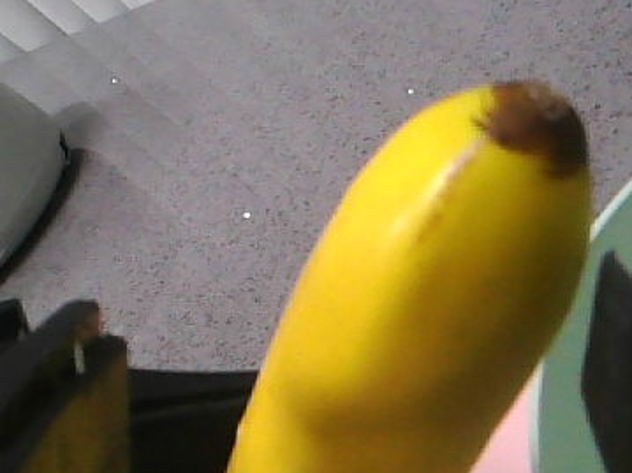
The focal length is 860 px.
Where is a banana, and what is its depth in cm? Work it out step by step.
Location: (426, 310)
Edges: (300, 278), (511, 399)
Size in the image = sqrt((511 - 300)^2 + (399 - 278)^2) = 243 px
Real size: about 3.2 cm
Distance from the camera = focal length * real size / size in the image = 860 * 3.2 / 243 = 11.3 cm
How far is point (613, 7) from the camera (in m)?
0.502
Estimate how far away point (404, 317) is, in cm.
10.6
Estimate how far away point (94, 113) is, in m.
0.955
